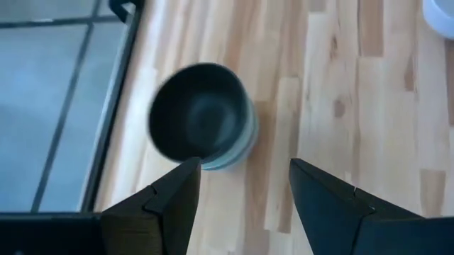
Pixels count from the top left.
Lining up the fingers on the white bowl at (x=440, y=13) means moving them 29.8 cm right and 10.0 cm up.
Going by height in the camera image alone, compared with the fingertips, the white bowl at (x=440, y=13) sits higher.
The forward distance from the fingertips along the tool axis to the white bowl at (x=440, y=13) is 27.5 cm.
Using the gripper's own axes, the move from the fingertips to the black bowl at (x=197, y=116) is 6.1 cm left, 5.1 cm down and 25.7 cm forward.
